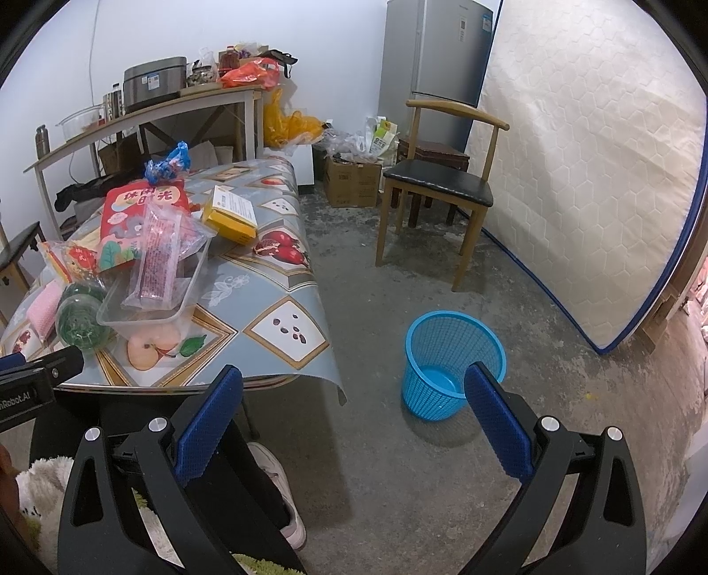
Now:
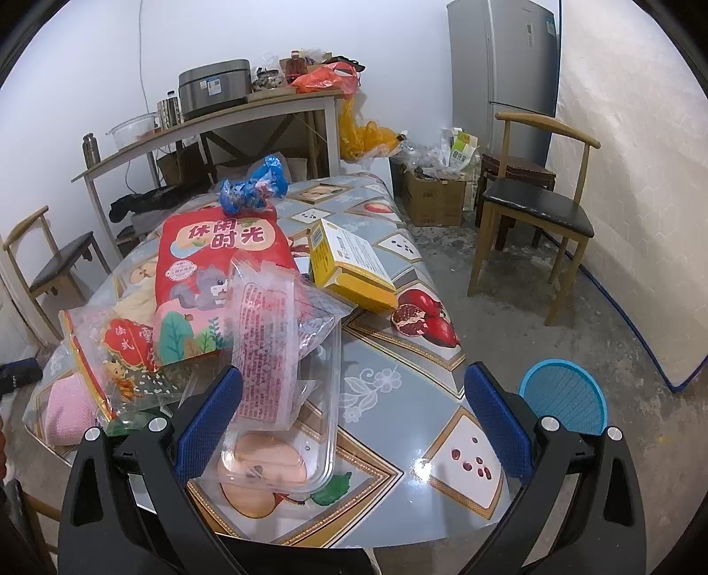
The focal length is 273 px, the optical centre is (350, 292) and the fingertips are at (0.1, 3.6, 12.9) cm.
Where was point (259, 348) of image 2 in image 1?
[156, 250]
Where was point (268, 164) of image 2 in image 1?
[179, 148]
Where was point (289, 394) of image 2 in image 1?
[171, 280]
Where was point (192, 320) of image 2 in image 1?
[121, 244]
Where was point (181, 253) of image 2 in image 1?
[118, 208]
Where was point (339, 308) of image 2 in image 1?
[208, 231]
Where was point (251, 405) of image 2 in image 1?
[149, 289]
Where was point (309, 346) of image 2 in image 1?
[187, 252]
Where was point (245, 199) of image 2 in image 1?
[162, 172]
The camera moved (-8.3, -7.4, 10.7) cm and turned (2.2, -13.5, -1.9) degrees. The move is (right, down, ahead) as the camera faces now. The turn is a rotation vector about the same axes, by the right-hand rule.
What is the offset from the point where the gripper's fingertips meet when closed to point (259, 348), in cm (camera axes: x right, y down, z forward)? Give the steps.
Same point in image 1: (156, 250)
Lens distortion: too large to triangulate
Estimated depth ~ 16.3 cm
Right of the camera ~ -5.7 cm
Down from the camera ~ 3.6 cm
Offset = (right, down, depth) - fingertips = (-5.7, 3.6, 16.3) - (0.1, 3.6, 12.9) = (-5.8, 0.0, 3.4) cm
Would closing now pinch that exact spot? no
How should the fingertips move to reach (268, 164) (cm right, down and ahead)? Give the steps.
Same point in image 1: (179, 148)
Lens distortion: too large to triangulate
Estimated depth ~ 26.6 cm
Right of the camera ~ -9.0 cm
Down from the camera ~ -14.0 cm
Offset = (right, down, depth) - fingertips = (-9.0, -14.0, 26.6) - (0.1, 3.6, 12.9) = (-9.1, -17.6, 13.7) cm
Would closing now pinch that exact spot? no
